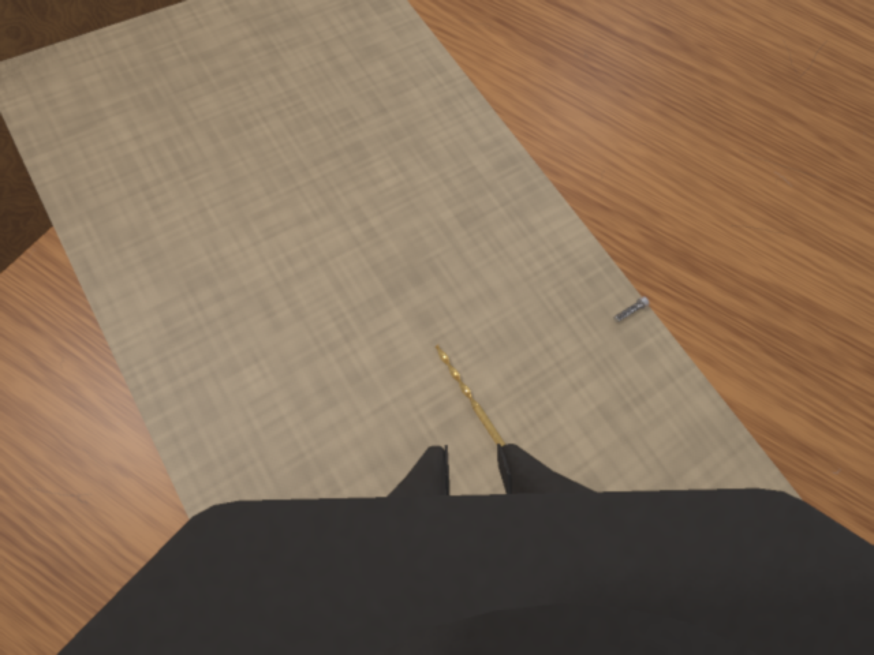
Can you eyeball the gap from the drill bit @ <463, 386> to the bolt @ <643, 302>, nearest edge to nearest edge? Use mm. 89 mm.
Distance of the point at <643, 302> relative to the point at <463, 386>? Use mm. 110 mm.
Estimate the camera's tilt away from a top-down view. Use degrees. 21 deg.
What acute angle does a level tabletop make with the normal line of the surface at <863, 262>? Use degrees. 90 deg.
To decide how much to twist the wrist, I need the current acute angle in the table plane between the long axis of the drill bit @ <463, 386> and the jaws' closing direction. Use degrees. 59 deg.
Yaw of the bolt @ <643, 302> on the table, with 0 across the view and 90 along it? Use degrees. 32 deg.
